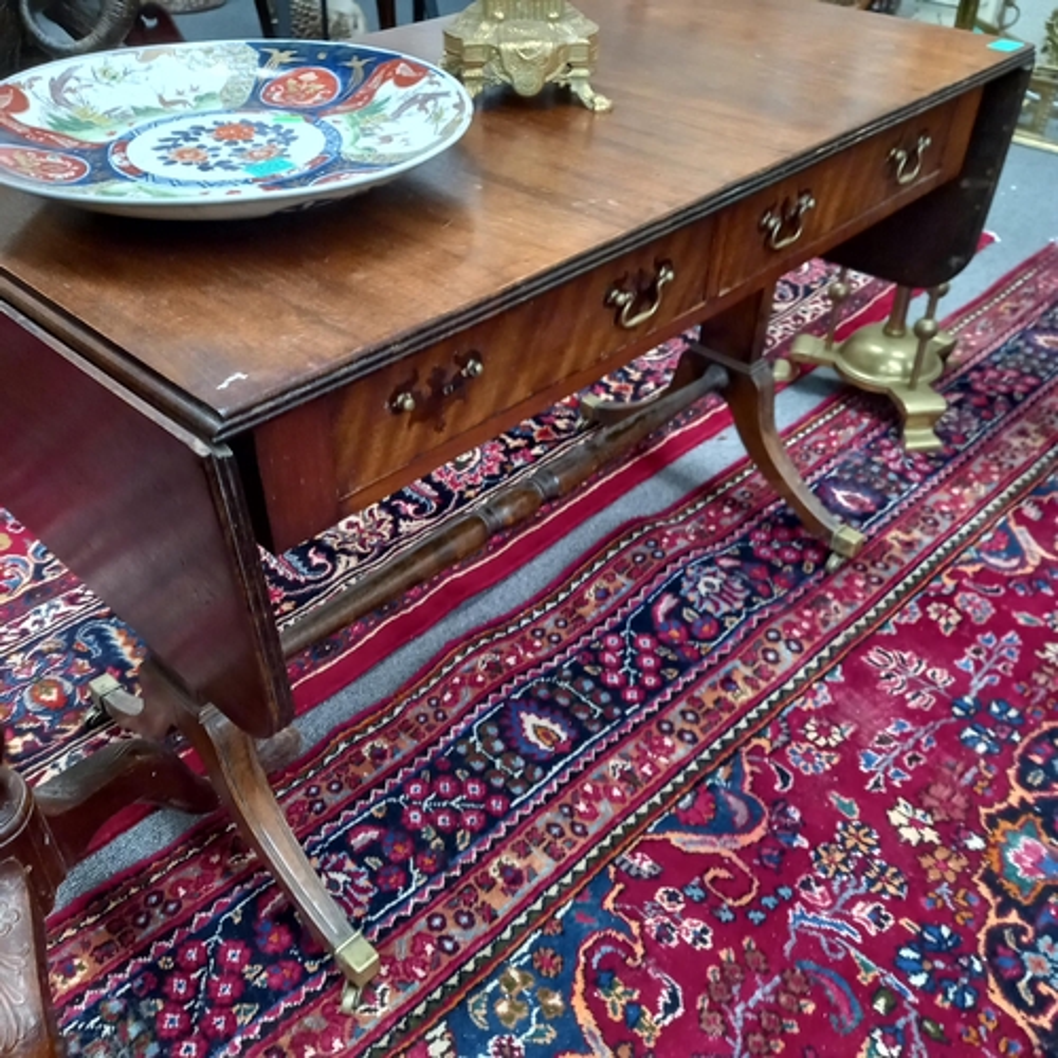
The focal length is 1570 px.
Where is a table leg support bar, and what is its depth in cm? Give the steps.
Location: (504, 508)
Opposite edges: (284, 648), (720, 369)
Size in the image = sqrt((720 - 284)^2 + (648 - 369)^2) = 518 px
Real size ≈ 49.7 cm
Depth = focal length * real size / size in the image = 1570 * 49.7 / 518 = 150.6 cm
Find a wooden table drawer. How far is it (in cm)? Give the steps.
Location: (470, 384)
Opposite edges: (267, 498), (712, 248)
Size in the image = sqrt((712 - 267)^2 + (498 - 248)^2) = 510 px
Real size ≈ 36.5 cm
Depth = focal length * real size / size in the image = 1570 * 36.5 / 510 = 112.4 cm
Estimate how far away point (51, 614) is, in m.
1.625
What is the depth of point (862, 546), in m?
1.732
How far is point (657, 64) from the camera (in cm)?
142.5
